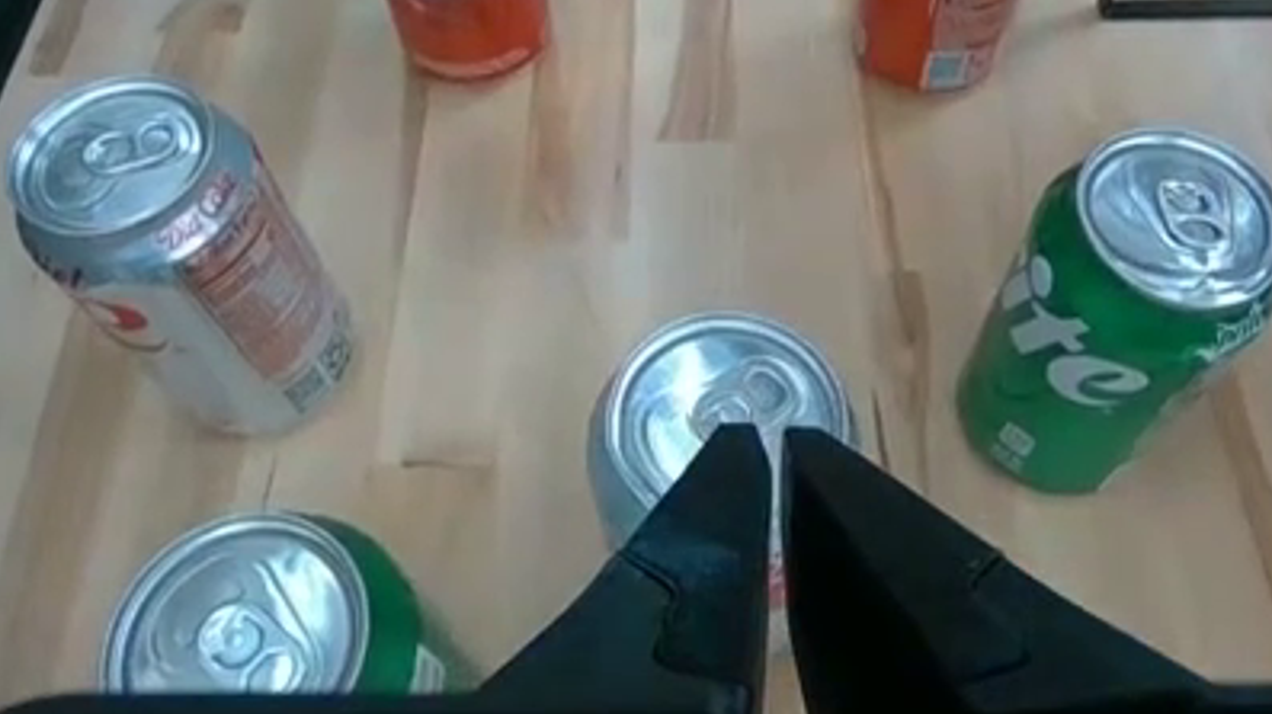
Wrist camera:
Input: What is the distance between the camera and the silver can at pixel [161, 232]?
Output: 27.3 centimetres from the camera.
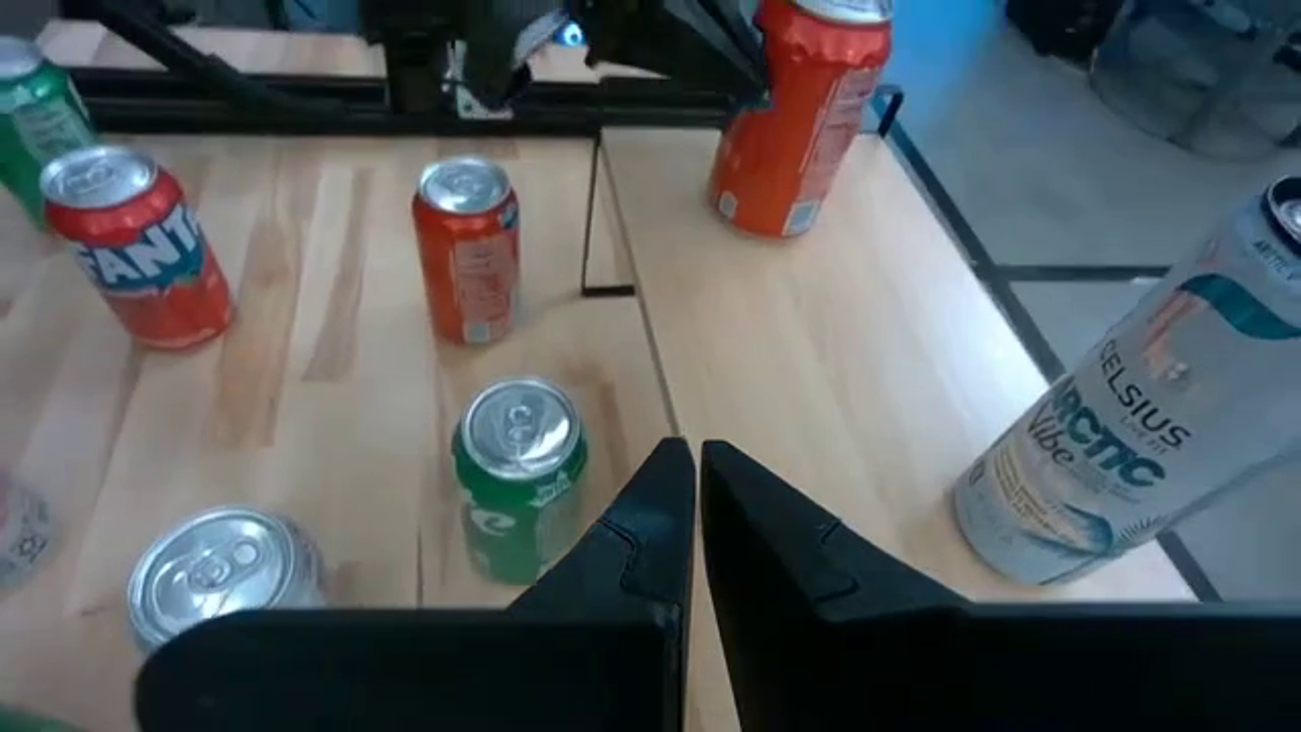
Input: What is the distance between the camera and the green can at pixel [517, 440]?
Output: 29.3 centimetres from the camera.
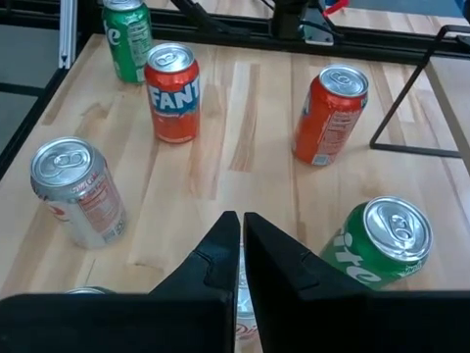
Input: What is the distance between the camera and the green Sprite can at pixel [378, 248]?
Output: 23.5 centimetres from the camera.
